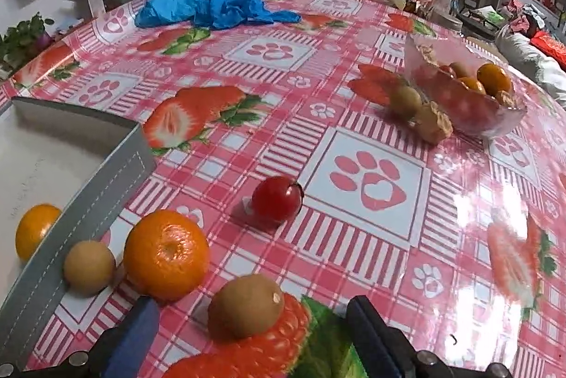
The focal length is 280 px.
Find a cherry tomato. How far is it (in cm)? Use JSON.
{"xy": [277, 196], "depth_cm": 13.1}
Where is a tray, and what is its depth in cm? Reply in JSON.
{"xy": [59, 154], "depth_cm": 18.0}
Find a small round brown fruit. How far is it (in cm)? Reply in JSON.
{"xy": [247, 306], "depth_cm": 10.2}
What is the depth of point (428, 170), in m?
0.160
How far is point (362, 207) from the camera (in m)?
0.148
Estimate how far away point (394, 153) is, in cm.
16.8
